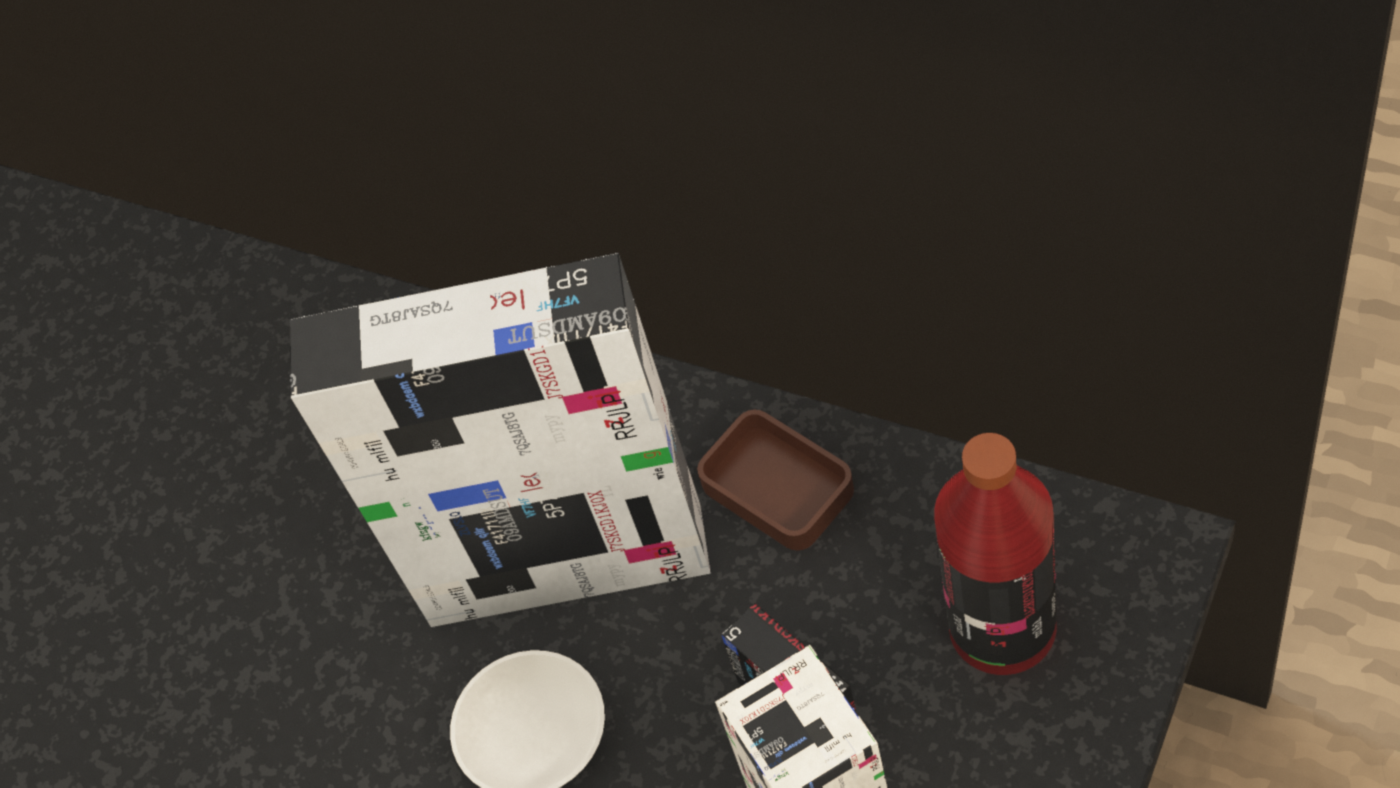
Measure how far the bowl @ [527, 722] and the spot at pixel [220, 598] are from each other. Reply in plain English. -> About 0.25 m apart.
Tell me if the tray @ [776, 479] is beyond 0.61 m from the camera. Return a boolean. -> True
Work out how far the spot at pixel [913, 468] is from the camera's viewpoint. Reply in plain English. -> That's 1.43 m.
